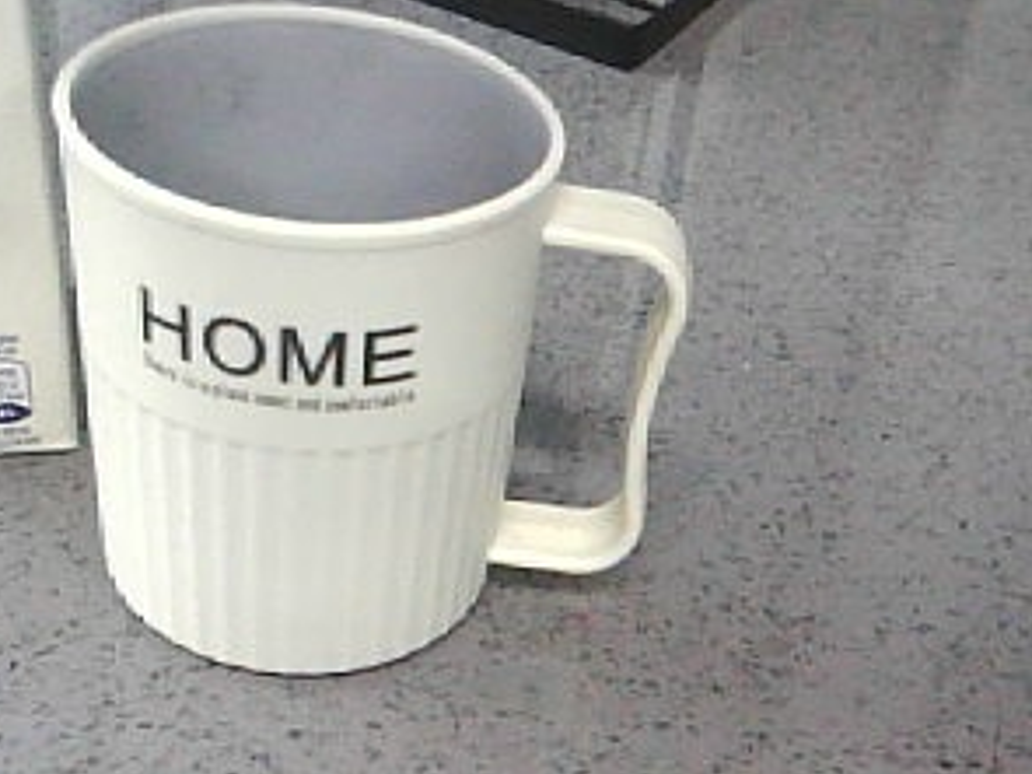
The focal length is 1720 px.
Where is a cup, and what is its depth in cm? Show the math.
Pixel: (316, 197)
Opposite edges: (351, 12), (422, 646)
Span in pixels = √((422 - 351)² + (646 - 12)²) = 638 px
Actual span ≈ 11.6 cm
Distance from the camera = focal length × actual span / span in pixels = 1720 × 11.6 / 638 = 31.3 cm
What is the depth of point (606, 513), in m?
0.345
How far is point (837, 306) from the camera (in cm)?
45.1
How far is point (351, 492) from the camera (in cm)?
29.1
